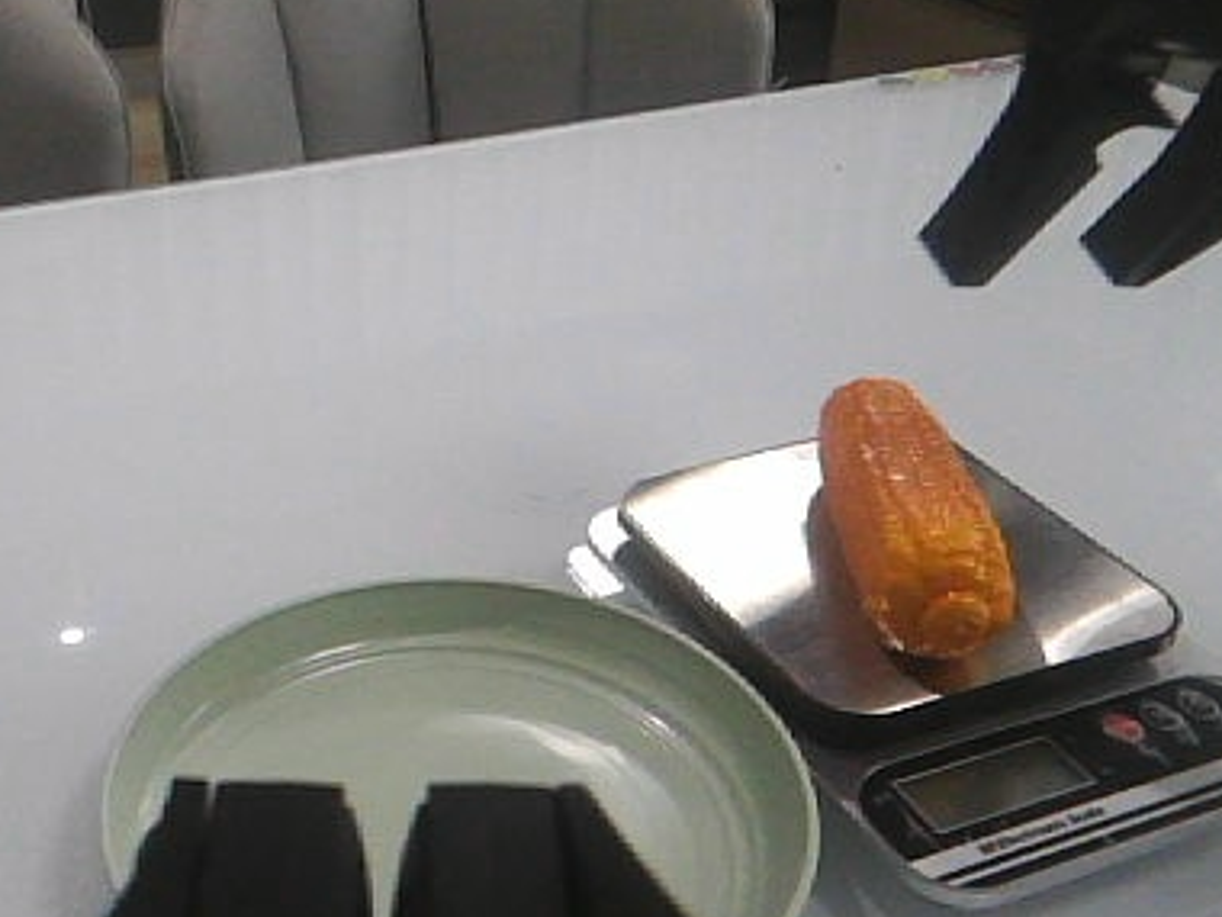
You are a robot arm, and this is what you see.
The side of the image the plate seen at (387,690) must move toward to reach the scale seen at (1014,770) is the right.
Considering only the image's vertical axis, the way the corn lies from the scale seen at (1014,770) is up.
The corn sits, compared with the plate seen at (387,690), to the right in the photo.
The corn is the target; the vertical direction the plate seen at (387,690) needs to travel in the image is up.
